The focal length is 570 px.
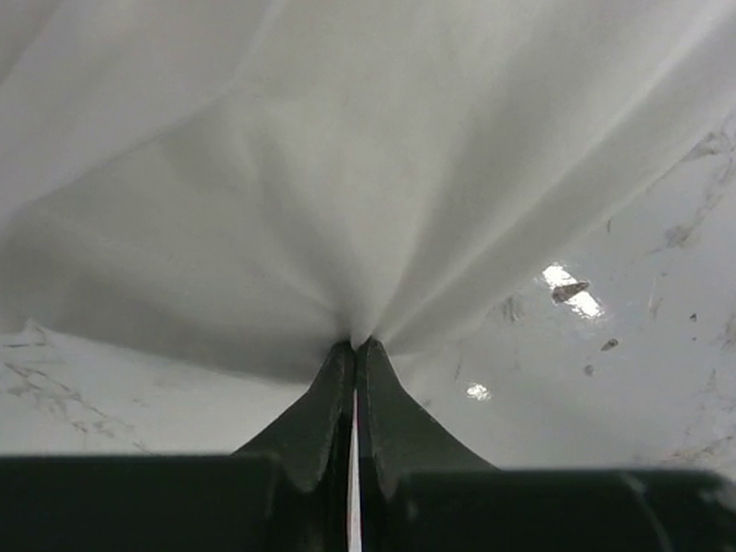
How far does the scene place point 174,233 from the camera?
11.7 cm

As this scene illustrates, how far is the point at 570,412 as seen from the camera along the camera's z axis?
20.0 cm

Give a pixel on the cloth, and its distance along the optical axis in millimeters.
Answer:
(325, 147), 114 millimeters

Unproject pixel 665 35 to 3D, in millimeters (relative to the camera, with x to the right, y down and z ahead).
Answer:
(59, -48, 114)

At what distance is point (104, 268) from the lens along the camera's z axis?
0.119m

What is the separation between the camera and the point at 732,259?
164 mm

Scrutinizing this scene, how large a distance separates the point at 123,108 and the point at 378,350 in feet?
0.248

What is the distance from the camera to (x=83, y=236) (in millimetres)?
112

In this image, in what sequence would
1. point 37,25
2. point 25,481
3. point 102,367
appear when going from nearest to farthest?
1. point 25,481
2. point 37,25
3. point 102,367

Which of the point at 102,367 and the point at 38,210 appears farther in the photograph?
the point at 102,367

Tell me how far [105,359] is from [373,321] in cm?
6.6

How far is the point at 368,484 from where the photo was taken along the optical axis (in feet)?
0.132

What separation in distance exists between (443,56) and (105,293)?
0.283 ft

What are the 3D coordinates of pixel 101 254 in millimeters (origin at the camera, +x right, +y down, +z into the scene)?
(-55, -4, 116)

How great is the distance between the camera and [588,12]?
107 millimetres

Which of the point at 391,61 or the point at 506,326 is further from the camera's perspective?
the point at 506,326

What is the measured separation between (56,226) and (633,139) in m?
0.123

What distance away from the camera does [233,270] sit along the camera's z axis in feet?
0.412
